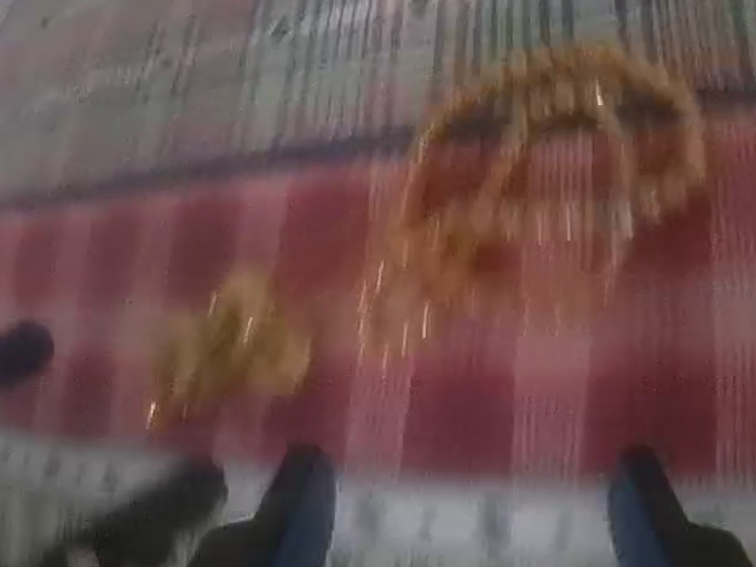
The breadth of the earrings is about 3.1 cm.
